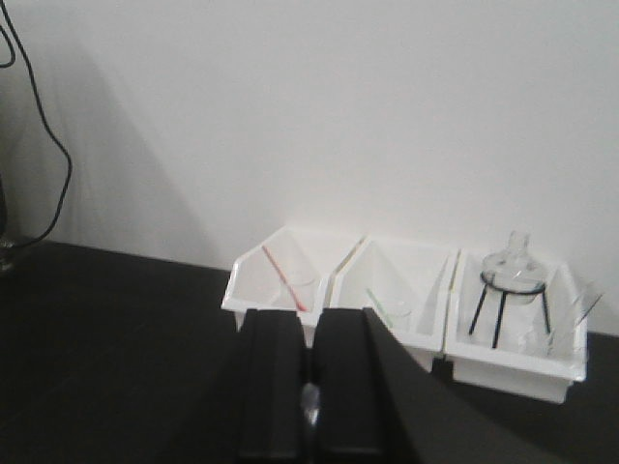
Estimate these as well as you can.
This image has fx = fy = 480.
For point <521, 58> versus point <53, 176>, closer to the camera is point <521, 58>.
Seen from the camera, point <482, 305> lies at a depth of 0.691 m.
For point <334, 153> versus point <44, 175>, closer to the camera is point <334, 153>.
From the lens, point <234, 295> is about 0.703 m away.
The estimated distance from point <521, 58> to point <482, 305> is 0.357 m.
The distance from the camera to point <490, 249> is 0.767 m.
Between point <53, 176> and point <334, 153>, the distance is 0.642 m.
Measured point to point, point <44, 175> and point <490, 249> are 0.930 m apart.
